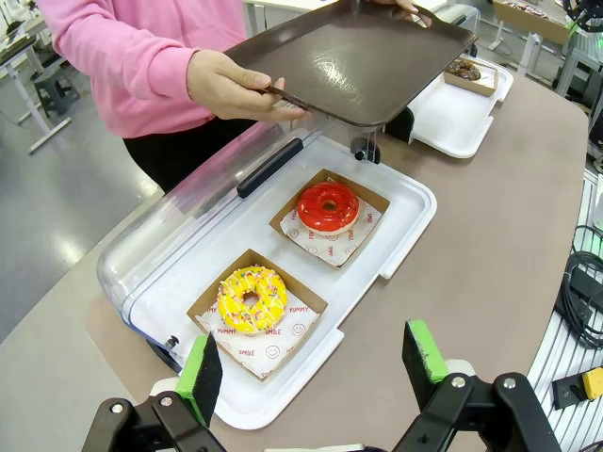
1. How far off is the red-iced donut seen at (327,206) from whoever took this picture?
That's 517 millimetres.
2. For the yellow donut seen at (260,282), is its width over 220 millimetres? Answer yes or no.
no
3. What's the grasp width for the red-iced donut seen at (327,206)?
92 millimetres
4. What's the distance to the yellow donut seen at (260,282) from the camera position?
The depth is 444 millimetres.
